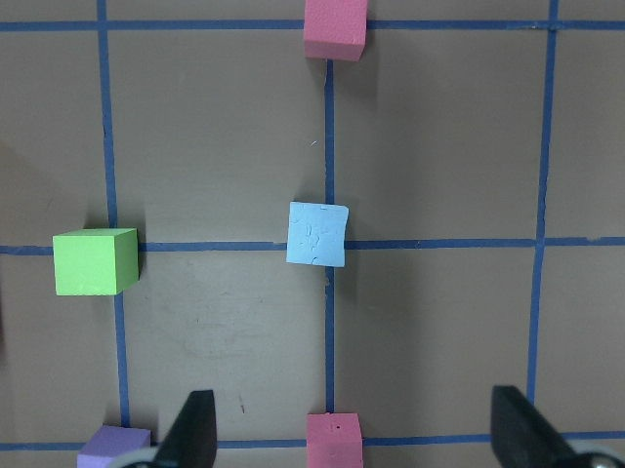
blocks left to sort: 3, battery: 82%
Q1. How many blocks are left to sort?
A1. There are 3 blocks left to sort.

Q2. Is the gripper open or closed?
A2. The gripper is open.

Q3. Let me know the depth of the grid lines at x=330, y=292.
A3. 0.517 m

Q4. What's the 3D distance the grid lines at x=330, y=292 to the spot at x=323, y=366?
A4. 0.087 m

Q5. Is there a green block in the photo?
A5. Yes, there is.

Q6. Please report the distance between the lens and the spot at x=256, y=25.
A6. 0.481 m

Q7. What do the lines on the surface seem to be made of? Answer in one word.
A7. Tape

